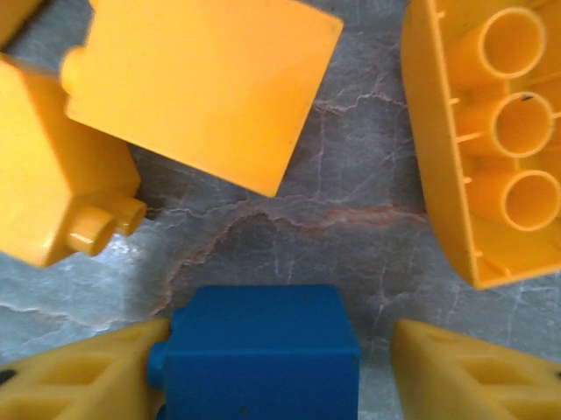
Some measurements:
The distance between the camera and the spot at column 405, row 278 comes out to 0.096 meters.
Along the camera's viewing axis, the spot at column 40, row 247 is 0.061 meters out.
Depth comparison of the spot at column 493, row 129 and the spot at column 404, row 196: the farther is the spot at column 404, row 196.
The range from the camera to the blue lego at column 263, row 359 is 0.066 meters.
